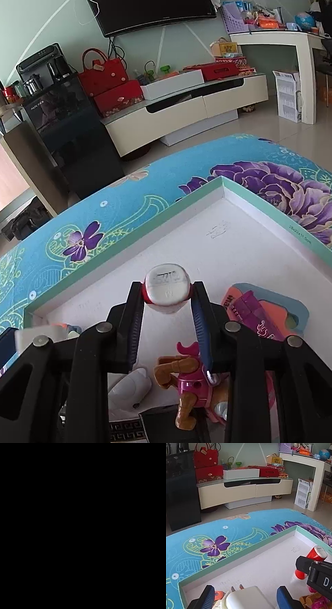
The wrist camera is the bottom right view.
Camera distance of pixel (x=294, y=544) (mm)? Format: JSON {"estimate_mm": 288}
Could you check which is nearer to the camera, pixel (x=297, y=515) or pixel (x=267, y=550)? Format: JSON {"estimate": "pixel (x=267, y=550)"}
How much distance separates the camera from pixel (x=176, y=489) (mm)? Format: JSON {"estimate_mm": 956}
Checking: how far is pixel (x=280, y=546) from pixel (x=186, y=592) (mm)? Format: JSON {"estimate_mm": 212}
